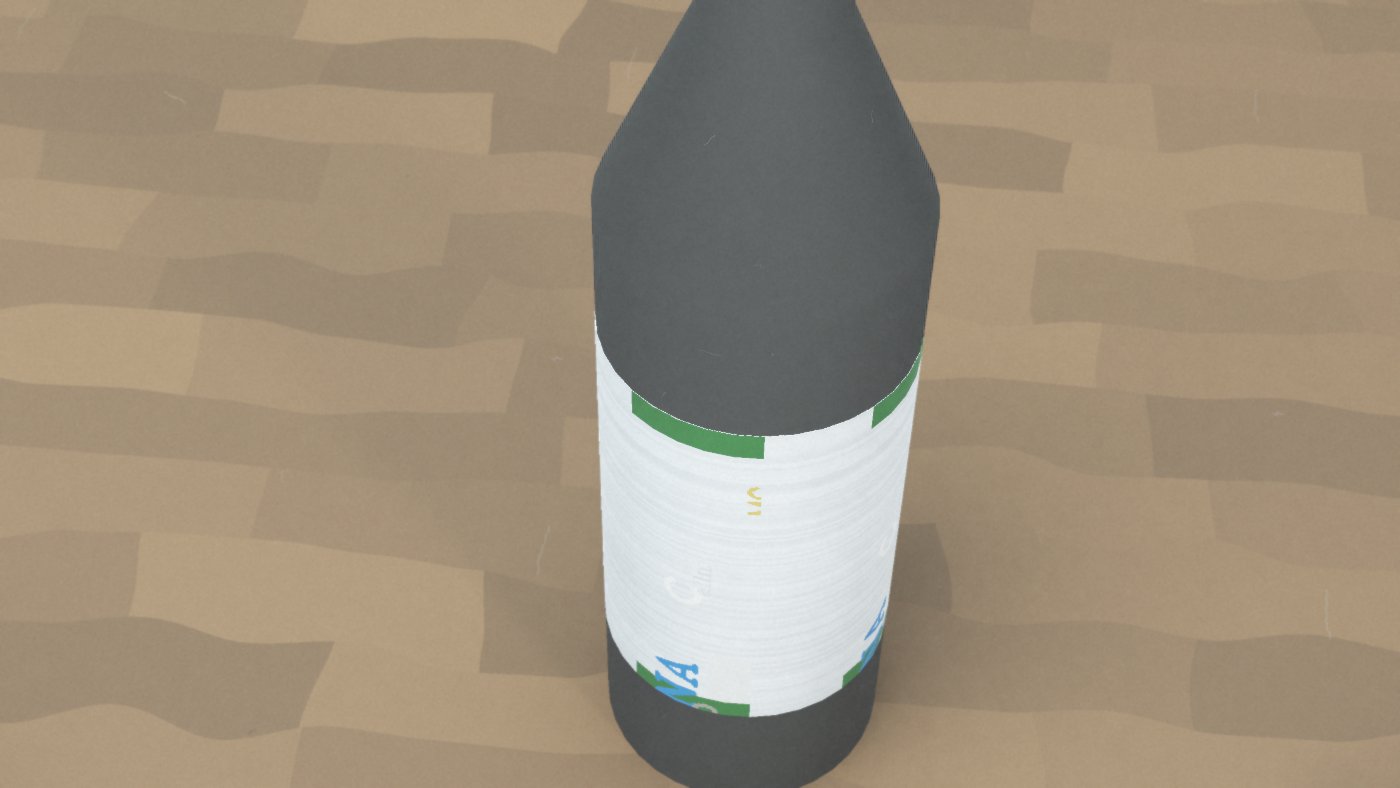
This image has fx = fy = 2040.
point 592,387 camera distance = 658mm.
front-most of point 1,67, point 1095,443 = Point 1095,443.
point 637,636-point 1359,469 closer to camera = Point 637,636.
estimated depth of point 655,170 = 418mm.
